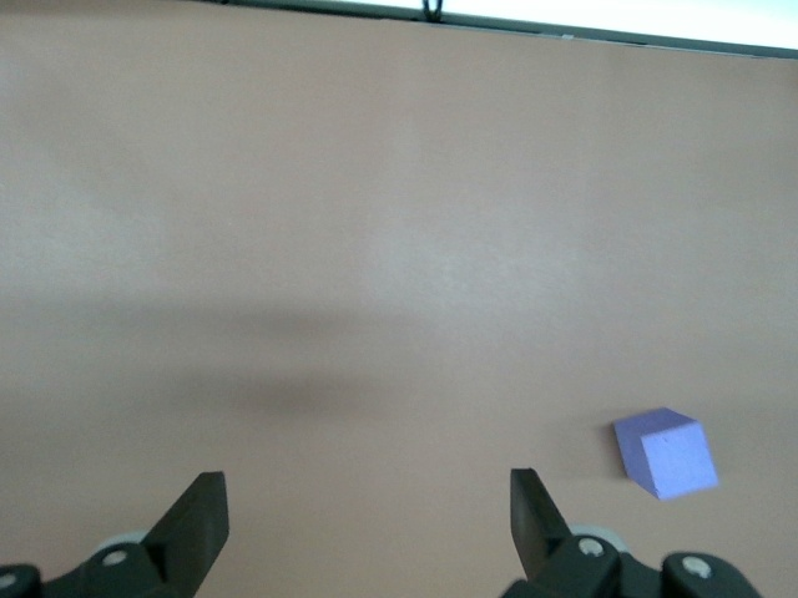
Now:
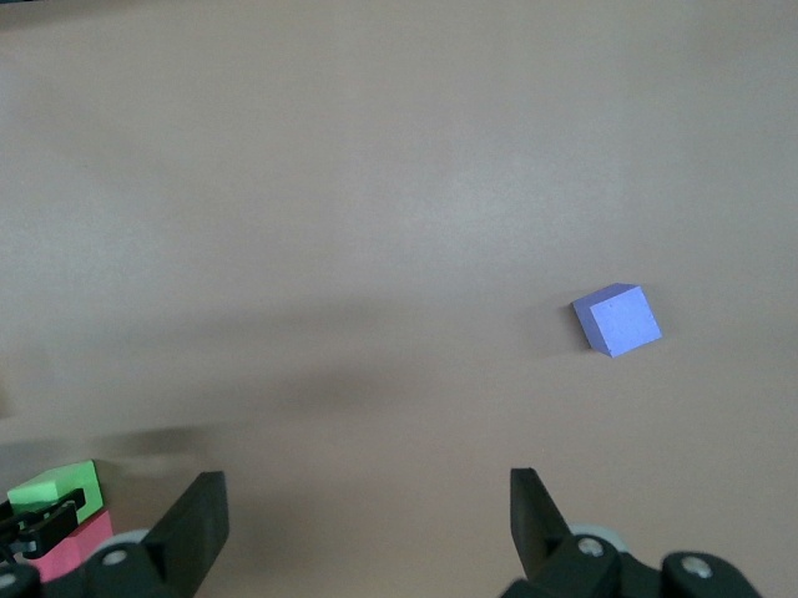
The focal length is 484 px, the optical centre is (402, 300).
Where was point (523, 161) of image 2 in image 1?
[581, 257]
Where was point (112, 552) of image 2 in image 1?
on the gripper
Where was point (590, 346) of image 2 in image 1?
[629, 480]
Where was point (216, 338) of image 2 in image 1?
[198, 401]
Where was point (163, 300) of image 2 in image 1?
[144, 348]
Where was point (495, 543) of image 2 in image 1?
out of view
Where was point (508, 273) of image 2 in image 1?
[547, 379]
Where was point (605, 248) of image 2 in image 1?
[657, 367]
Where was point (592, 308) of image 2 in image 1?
[644, 438]
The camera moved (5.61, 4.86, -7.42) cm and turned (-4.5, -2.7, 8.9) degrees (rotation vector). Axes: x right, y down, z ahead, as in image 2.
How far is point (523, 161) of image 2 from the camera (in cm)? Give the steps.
Match in image 1: (581, 257)
Lens distortion: small
With the camera's turn undone = (581, 257) rotated by (4.5, 2.7, -8.9) degrees = (598, 187)
Disparity in x = 598 - 523 = 75 px
Pixels from centre = 598 - 402 = 196 px
Depth = (focal length × move right - pixels from centre × move ahead) / disparity = (484 × 5.61 - 196 × (-7.42)) / 75 = (2715.24 - (-1454.32)) / 75 = 4169.56 / 75 = 55.6 cm
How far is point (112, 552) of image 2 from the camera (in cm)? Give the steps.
Match in image 1: it moves with the camera, so can't triangulate
Depth by eye ≈ 10.3 cm
